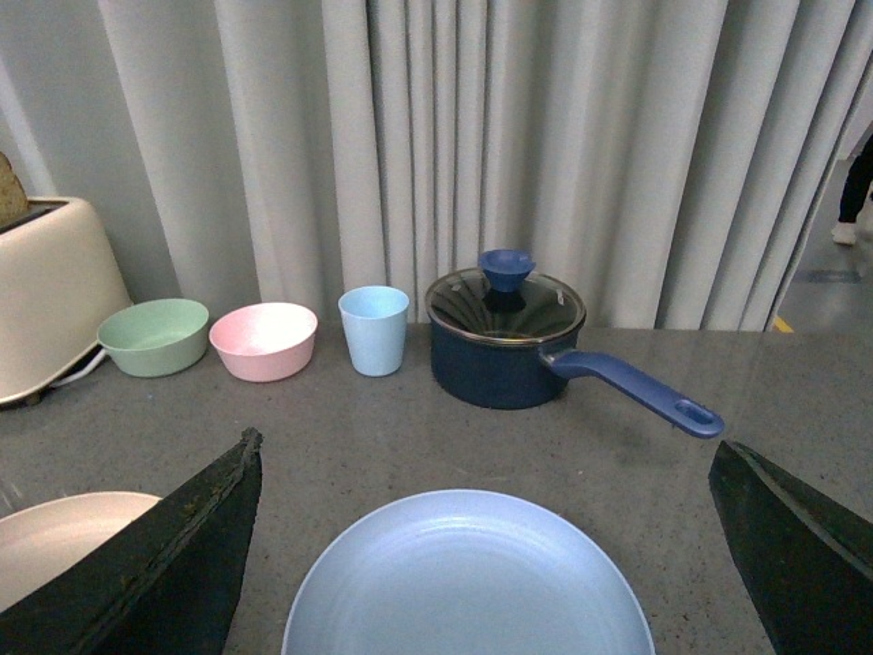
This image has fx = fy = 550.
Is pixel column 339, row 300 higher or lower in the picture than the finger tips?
In the picture, pixel column 339, row 300 appears higher than the finger tips.
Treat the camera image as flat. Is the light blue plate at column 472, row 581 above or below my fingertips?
In the camera image, the light blue plate at column 472, row 581 is below the fingertips.
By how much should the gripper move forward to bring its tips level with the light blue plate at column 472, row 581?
I'd say 16.3 cm.
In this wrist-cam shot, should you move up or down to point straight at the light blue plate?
Head down to aim at the light blue plate.
